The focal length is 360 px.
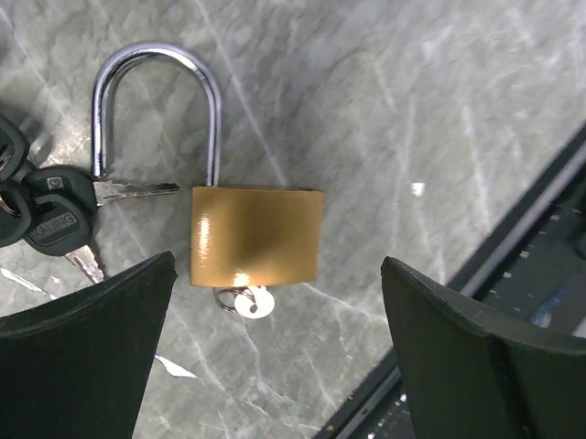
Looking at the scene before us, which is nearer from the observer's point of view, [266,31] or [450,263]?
[266,31]

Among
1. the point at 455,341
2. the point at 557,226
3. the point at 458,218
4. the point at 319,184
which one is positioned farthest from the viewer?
the point at 557,226

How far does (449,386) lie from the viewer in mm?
85

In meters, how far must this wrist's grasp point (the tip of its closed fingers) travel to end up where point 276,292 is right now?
0.07

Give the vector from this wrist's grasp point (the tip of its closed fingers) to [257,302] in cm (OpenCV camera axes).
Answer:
(-1.3, 2.8, 5.2)

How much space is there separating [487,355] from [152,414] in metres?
0.20

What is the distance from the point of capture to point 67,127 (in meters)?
0.15

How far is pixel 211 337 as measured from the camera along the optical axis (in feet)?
0.66

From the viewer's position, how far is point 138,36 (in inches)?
6.07

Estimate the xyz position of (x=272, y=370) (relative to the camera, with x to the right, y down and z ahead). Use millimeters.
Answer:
(-12, 93, 222)

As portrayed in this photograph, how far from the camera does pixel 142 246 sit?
0.18 m

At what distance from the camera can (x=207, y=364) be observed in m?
0.21

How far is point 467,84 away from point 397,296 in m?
0.16

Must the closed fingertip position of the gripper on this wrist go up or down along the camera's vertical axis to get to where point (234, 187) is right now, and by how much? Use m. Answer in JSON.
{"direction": "up", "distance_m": 0.035}

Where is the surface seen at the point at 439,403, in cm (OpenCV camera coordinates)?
(3.8, 4.6, 9.0)

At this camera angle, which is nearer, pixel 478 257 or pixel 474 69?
pixel 474 69

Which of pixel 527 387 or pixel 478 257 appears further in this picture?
pixel 478 257

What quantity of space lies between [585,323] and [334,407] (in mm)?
249

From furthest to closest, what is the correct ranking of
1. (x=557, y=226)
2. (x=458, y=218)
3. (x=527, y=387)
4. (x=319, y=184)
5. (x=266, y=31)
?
(x=557, y=226) > (x=458, y=218) > (x=319, y=184) > (x=266, y=31) > (x=527, y=387)

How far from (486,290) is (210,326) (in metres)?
0.21

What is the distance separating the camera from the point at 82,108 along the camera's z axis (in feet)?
0.51

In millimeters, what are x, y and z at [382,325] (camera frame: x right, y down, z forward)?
(62, 70, 243)

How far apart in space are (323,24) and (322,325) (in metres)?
0.17

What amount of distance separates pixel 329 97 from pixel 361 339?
156 millimetres

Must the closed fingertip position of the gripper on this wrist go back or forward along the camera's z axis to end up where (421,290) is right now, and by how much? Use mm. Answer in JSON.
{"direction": "back", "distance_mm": 44}

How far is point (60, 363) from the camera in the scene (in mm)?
77

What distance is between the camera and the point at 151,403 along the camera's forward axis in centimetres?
20.0
